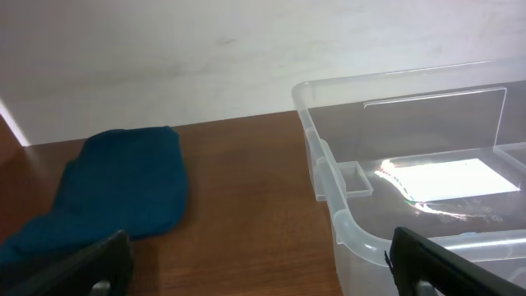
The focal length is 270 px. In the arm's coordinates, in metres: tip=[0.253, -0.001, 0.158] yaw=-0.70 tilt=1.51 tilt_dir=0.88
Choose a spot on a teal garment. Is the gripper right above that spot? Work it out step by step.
Teal garment: at (123, 191)
Spot straight below the gripper: below the image
Error right in the image ~ -0.205 m
Error up in the image ~ 0.214 m
Image right, in the arm's axes = (cos(yaw), sin(yaw)) = (cos(-0.70), sin(-0.70)) = (0.765, -0.644)
Image up, in the arm's axes = (-sin(yaw), cos(yaw)) = (0.644, 0.765)
Move = error right * image right + error up * image up = -0.205 * (0.765, -0.644) + 0.214 * (0.644, 0.765) = (-0.019, 0.296) m
New position = tip + move = (0.253, -0.001) + (-0.019, 0.296) = (0.234, 0.295) m
Length of the move = sqrt((-0.019)**2 + 0.296**2) = 0.297 m
Lined up (within 0.02 m)? 0.297 >= 0.02, so no
